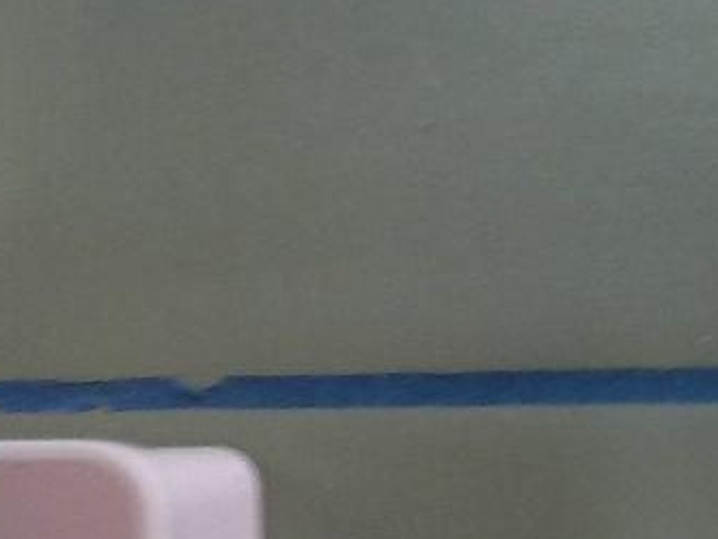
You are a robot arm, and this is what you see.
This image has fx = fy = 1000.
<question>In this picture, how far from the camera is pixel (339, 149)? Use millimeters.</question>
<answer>about 295 millimeters</answer>
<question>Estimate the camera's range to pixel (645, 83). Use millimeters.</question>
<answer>about 282 millimeters</answer>
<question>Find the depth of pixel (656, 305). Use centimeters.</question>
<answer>about 27.5 centimeters</answer>
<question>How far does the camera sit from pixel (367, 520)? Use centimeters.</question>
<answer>about 28.3 centimeters</answer>
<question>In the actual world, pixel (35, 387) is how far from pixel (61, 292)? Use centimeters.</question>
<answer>about 3.0 centimeters</answer>
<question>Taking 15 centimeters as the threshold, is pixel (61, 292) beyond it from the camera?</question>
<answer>yes</answer>
